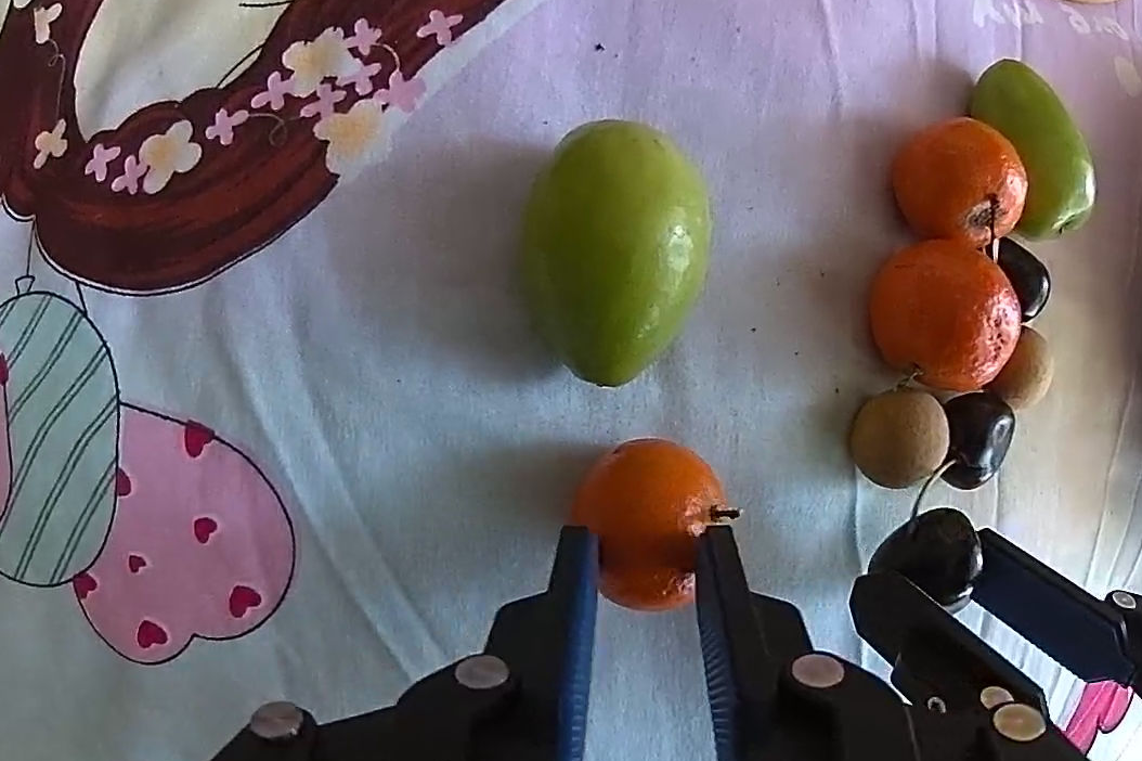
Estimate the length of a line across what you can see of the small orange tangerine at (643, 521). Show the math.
Real size ≈ 3.6 cm
Opposite edges: (614, 603), (673, 442)
Size in pixels = sqrt((673 - 614)^2 + (603 - 442)^2) = 171 px
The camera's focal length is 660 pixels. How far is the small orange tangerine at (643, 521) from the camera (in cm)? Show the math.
Distance from the camera = focal length * real size / size in pixels = 660 * 3.6 / 171 = 13.9 cm
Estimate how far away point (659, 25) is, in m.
0.152
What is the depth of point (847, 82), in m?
0.166
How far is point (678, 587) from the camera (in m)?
0.132
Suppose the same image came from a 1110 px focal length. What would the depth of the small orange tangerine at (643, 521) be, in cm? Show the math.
Distance from the camera = focal length * real size / size in pixels = 1110 * 3.6 / 171 = 23.4 cm
